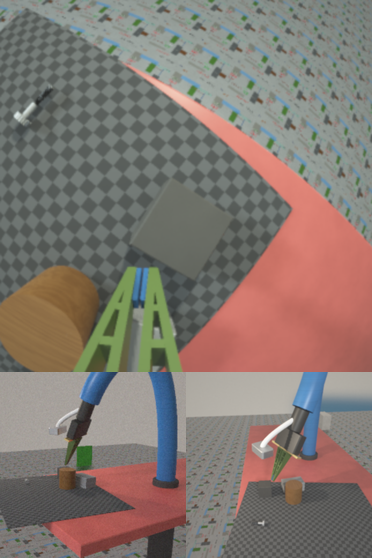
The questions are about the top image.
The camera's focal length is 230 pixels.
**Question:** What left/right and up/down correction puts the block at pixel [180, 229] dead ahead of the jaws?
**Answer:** 1.8 cm to the right and 0.8 cm up.

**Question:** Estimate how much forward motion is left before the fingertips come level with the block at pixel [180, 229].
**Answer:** 2.6 cm.

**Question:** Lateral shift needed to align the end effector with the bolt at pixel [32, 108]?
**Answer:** 8.9 cm to the left.

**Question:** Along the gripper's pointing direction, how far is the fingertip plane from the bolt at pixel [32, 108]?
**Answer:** 7.9 cm.

